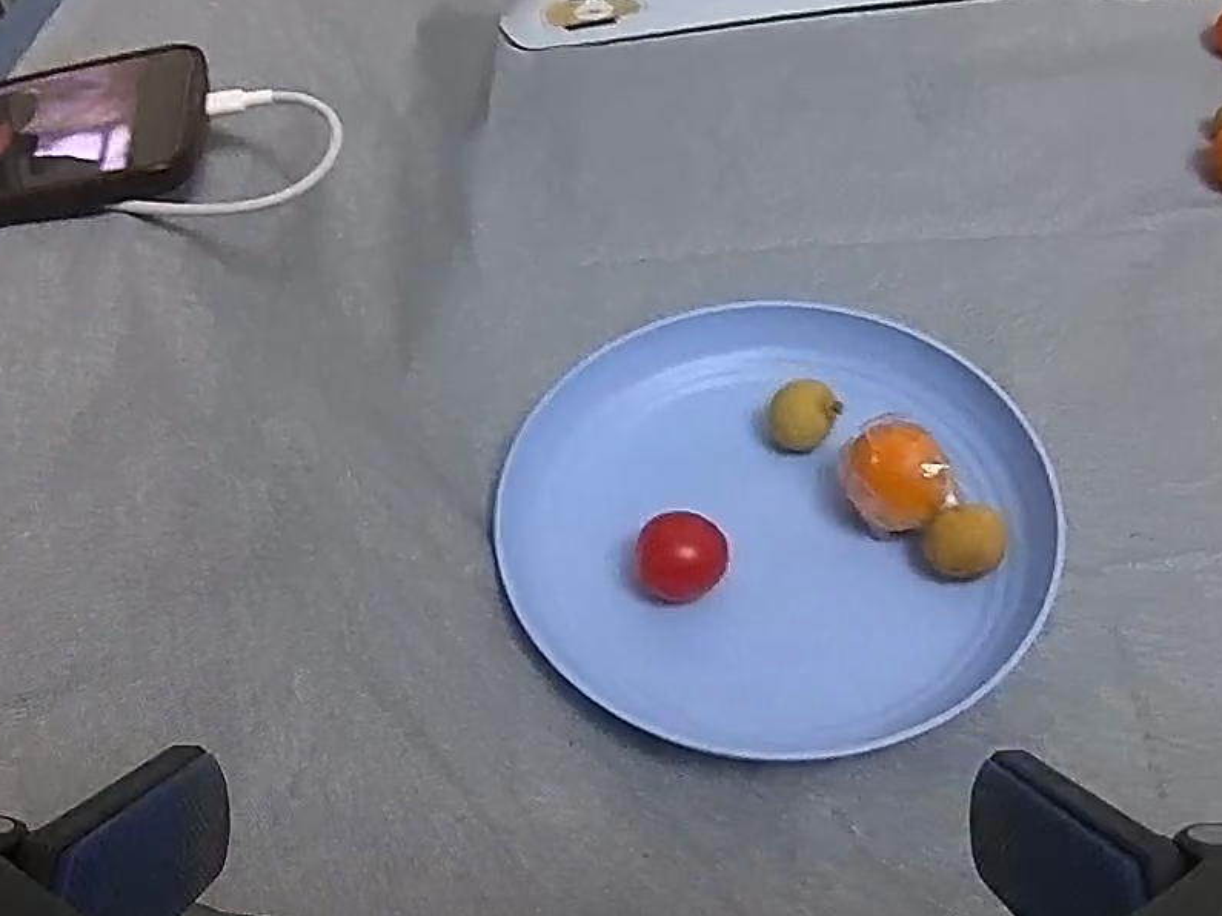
Operator: If the image were mirrored left-to-right, which side would the phone at (71, 139) be on relative to the orange fruit at (899, 478), right or left? Answer in JSON.
Robot: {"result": "right"}
Operator: If the orange fruit at (899, 478) had been mistakenly moved to exactly where the phone at (71, 139) is, which way would it need to go back in the image, left or right? Answer in JSON.
Robot: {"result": "right"}
